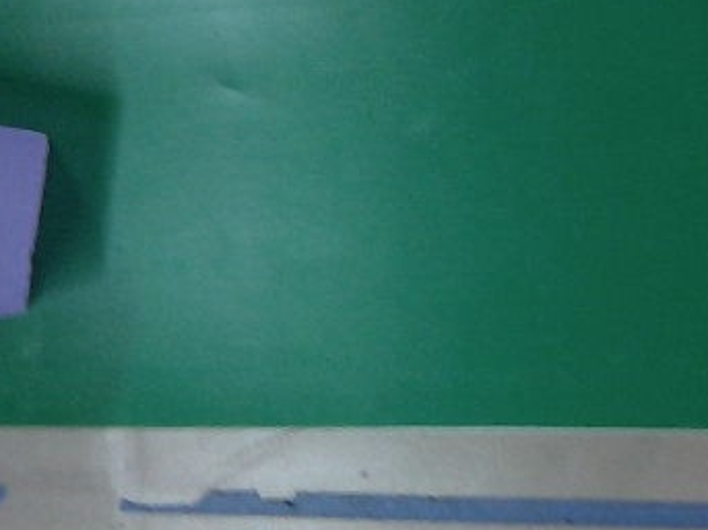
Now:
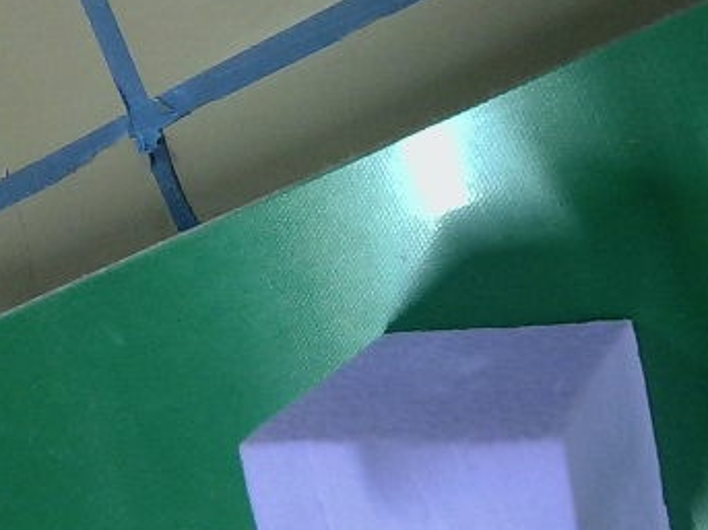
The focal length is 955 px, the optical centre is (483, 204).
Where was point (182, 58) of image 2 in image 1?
out of view
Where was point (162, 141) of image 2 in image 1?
out of view
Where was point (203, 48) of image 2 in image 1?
out of view
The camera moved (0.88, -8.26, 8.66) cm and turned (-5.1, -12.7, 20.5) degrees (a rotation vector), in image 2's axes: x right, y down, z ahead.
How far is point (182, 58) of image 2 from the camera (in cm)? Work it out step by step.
Match in image 1: out of view, so can't triangulate
Depth ≈ 30.6 cm
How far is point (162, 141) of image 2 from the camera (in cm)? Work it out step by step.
Match in image 1: out of view, so can't triangulate
Depth ≈ 31.5 cm
